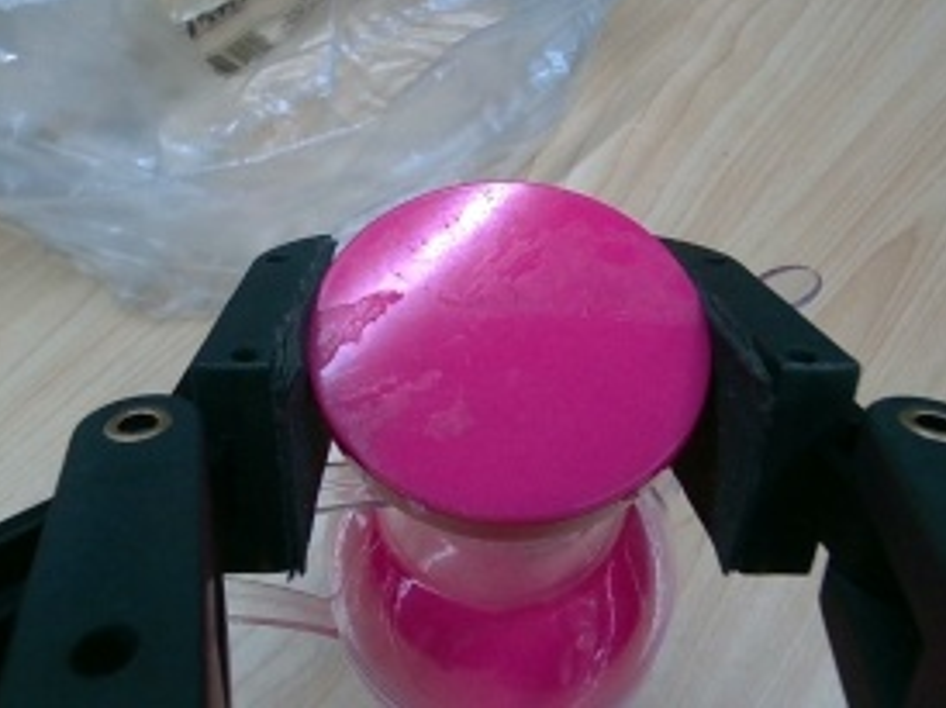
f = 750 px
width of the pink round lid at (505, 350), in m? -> The pink round lid at (505, 350): about 0.046m.
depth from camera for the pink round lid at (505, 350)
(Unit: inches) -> 3.3in or so.
